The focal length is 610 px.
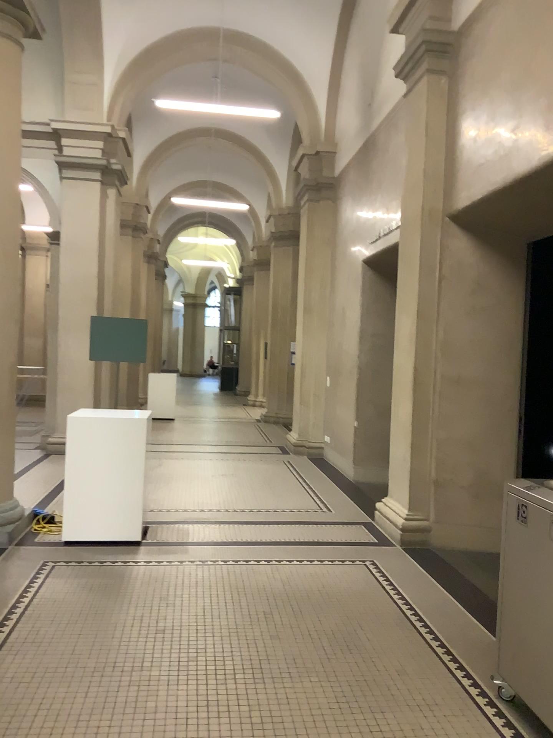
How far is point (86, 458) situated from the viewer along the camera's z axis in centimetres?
482

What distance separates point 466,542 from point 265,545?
164cm

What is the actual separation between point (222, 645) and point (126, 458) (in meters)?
1.99

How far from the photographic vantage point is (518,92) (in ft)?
13.0

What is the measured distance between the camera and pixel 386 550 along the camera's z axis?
486 cm

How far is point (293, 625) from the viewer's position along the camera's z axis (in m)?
3.48

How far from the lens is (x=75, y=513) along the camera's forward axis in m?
4.82

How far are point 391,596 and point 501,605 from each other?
1226 millimetres

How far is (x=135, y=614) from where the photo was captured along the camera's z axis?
353 cm

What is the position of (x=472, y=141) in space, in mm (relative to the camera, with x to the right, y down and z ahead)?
(1488, -1658, 4641)

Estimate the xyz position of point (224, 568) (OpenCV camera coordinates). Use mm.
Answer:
(-359, 1465, 4352)

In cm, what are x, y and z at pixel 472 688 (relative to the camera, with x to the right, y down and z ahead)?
(92, 153, 288)

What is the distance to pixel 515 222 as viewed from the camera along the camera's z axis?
14.9 feet

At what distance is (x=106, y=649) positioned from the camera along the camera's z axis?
312 cm

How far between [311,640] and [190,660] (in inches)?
26.5

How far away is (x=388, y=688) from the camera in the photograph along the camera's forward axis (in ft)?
9.45
